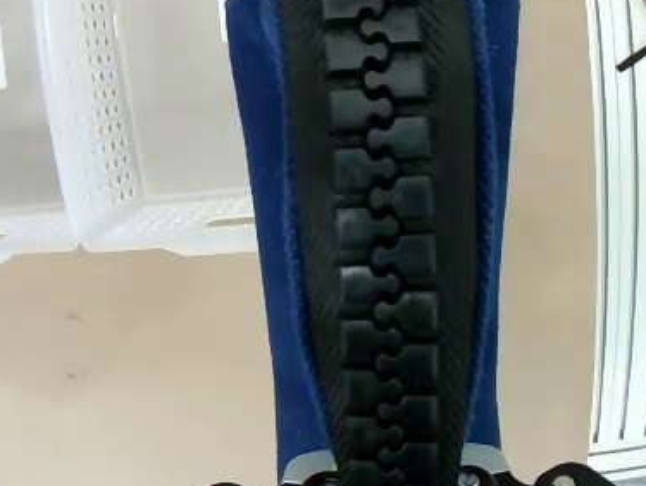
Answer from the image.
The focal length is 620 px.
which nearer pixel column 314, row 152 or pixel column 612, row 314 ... pixel column 314, row 152
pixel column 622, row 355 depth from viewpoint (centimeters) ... 57.9
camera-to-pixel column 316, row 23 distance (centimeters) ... 7.4
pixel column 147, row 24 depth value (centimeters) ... 40.3
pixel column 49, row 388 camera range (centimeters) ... 51.7
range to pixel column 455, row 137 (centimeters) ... 7.4
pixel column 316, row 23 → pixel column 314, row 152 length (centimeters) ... 1.6
